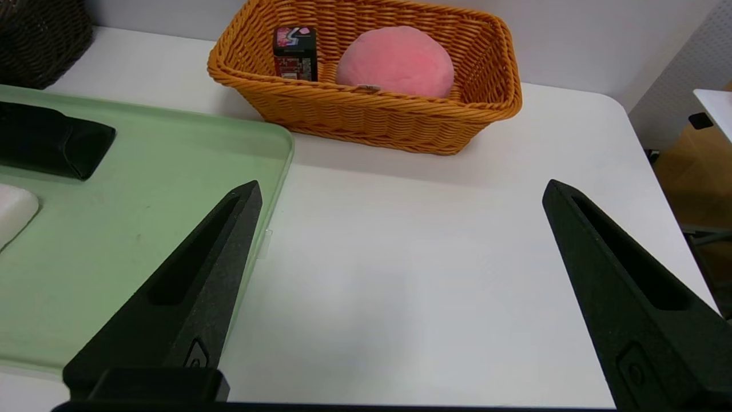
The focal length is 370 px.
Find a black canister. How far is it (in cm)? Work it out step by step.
Position in the image: (295, 51)
Opposite edges: (274, 54), (316, 54)
Size in pixels = 316 − 274 = 42 px
Real size ≈ 3.9 cm
Distance = focal length × real size ÷ size in pixels = 370 × 3.9 ÷ 42 = 34.4 cm
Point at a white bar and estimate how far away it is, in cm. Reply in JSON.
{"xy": [14, 209], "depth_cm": 30.6}
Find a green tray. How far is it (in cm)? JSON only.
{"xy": [143, 217], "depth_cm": 33.0}
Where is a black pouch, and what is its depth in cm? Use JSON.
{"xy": [45, 143], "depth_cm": 33.0}
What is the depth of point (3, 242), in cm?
30.1
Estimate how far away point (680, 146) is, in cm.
144.8
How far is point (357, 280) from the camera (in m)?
0.309
